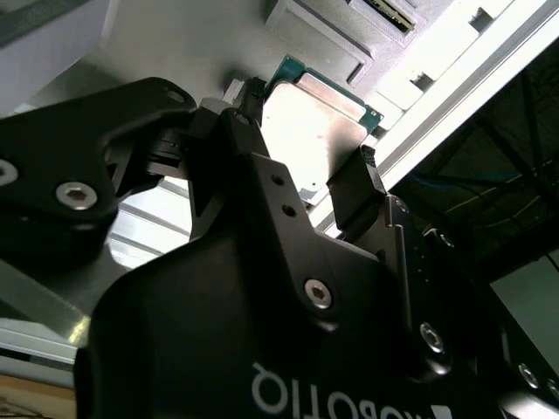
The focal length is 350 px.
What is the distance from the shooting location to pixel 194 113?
4.32 inches

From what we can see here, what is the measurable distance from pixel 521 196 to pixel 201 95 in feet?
4.803

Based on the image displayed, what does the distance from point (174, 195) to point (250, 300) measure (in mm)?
207

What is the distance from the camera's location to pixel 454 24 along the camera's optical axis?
0.603 feet

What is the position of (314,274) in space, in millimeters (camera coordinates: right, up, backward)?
(8, -14, -73)

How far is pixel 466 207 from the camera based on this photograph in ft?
4.351

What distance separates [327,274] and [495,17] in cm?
18.9

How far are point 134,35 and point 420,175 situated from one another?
44.57 inches

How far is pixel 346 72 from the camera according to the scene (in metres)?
0.185

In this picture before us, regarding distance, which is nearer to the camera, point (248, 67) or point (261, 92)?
point (261, 92)

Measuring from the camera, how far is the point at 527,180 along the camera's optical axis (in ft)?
2.872

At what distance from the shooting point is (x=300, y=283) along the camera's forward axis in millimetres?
68

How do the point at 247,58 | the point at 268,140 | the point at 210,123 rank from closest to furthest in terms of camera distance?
the point at 210,123 → the point at 268,140 → the point at 247,58

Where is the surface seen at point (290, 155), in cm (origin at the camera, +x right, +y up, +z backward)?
(0.6, 2.4, -15.6)

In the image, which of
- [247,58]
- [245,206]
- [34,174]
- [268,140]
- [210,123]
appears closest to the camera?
[34,174]

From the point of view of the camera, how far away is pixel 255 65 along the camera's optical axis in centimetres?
19.1

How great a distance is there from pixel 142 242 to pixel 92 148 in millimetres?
233

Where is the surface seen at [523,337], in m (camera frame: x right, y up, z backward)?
(0.071, -0.037, -0.098)

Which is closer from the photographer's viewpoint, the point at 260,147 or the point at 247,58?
the point at 260,147

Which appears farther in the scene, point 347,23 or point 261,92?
point 347,23

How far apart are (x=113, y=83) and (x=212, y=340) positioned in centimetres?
18.6

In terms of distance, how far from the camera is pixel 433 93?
0.209 m

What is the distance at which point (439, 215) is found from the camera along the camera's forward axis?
4.406ft
